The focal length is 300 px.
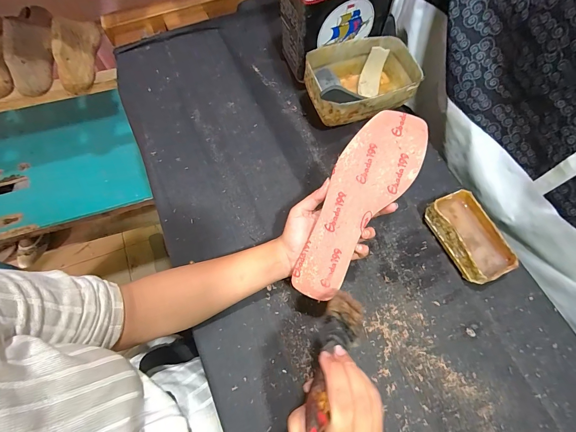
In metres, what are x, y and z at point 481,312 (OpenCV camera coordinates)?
(0.266, 0.134, 0.419)

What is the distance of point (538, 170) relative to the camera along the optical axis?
53.9 centimetres

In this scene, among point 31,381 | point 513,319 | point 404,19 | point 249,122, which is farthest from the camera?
point 404,19

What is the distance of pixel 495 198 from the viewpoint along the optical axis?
0.62 metres

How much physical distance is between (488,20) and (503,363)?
0.56 meters

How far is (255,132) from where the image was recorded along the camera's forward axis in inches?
20.81

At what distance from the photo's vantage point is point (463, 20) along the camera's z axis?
1.812 feet

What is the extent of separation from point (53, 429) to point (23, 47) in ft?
2.11

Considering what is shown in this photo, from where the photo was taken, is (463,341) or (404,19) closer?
(463,341)

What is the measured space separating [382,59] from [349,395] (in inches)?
21.20

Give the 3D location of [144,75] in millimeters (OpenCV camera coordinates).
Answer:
(-269, -262, 568)

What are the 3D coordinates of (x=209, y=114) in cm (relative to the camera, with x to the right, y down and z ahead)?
(-14.0, -18.2, 54.4)

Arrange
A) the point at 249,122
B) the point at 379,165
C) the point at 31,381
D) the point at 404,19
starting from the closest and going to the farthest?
the point at 31,381 → the point at 379,165 → the point at 249,122 → the point at 404,19

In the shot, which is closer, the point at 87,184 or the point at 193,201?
the point at 193,201

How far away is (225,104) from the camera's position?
0.55 m

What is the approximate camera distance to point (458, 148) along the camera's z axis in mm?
648

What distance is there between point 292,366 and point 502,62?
24.18 inches

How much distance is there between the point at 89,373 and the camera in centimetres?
24.3

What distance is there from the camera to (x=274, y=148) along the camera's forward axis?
1.706ft

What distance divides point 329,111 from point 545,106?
352 mm

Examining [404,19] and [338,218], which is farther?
[404,19]

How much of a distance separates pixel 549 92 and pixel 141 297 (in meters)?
0.66

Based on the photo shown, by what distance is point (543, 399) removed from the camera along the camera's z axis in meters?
0.38
